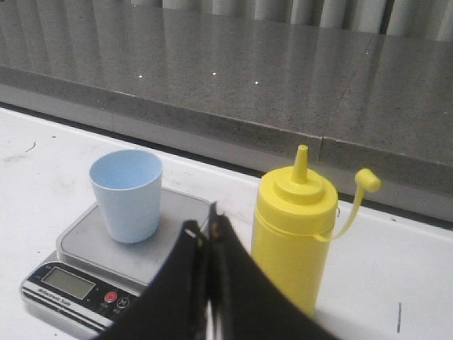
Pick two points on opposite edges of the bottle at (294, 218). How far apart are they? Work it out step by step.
Actual span ≈ 6.6 cm
Edges: (257, 199), (333, 239)
Span in pixels = √((333 − 257)² + (239 − 199)²) = 86 px
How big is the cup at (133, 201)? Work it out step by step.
Actual span ≈ 10.0 cm
Edges: (120, 151), (144, 239)
Span in pixels = √((144 − 120)² + (239 − 151)²) = 91 px
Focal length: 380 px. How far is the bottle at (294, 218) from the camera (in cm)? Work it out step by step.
Distance = focal length × actual span ÷ span in pixels = 380 × 6.6 ÷ 86 = 29.2 cm
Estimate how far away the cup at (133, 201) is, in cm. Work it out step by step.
Distance = focal length × actual span ÷ span in pixels = 380 × 10.0 ÷ 91 = 41.8 cm
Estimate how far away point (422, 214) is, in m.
0.521
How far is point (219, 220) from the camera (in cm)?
11.2
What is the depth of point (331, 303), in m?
0.404
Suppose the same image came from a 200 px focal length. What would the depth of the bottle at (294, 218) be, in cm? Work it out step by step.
Distance = focal length × actual span ÷ span in pixels = 200 × 6.6 ÷ 86 = 15.3 cm
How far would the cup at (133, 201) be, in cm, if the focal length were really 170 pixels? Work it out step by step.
Distance = focal length × actual span ÷ span in pixels = 170 × 10.0 ÷ 91 = 18.7 cm
